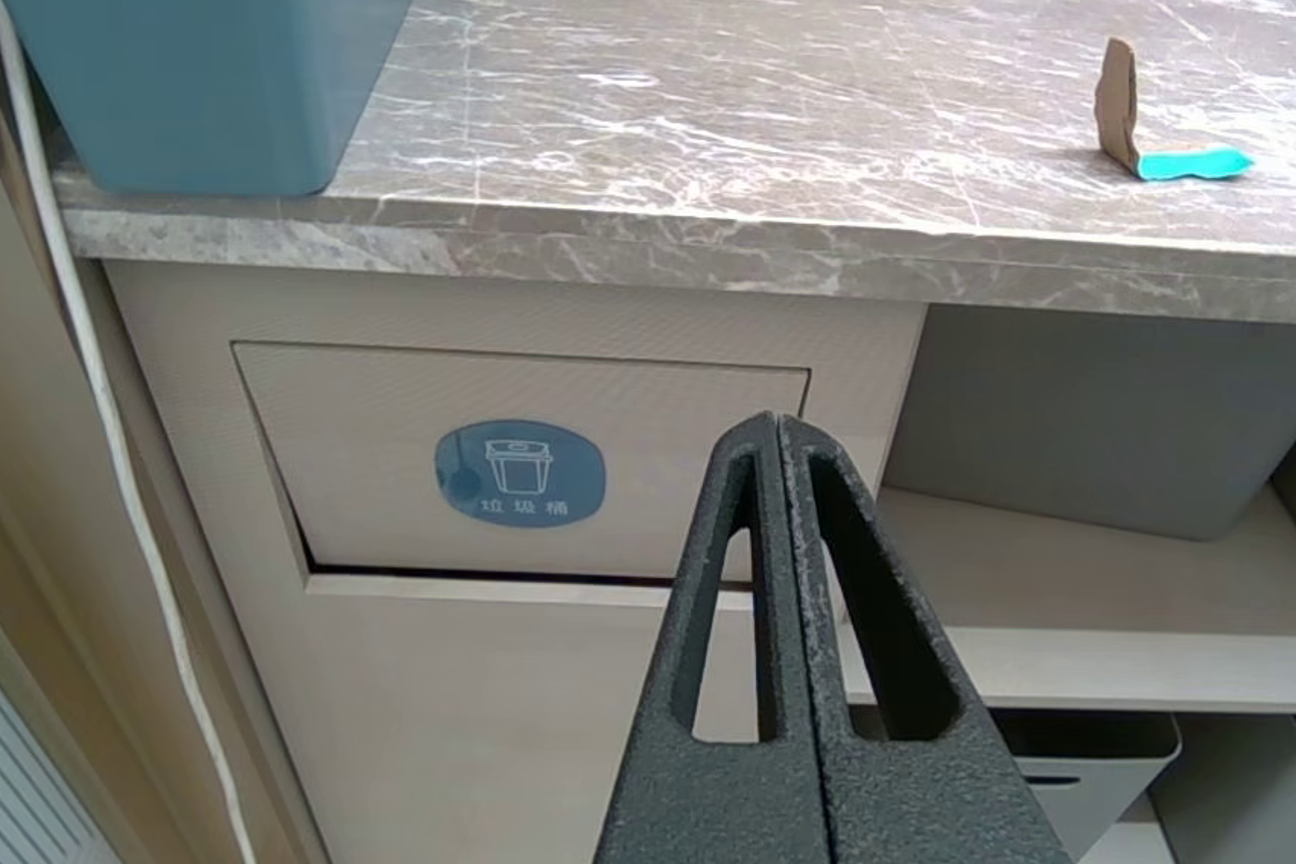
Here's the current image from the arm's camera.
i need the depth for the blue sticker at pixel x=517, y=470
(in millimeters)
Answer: 597
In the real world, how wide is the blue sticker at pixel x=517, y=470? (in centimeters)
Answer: 10.3
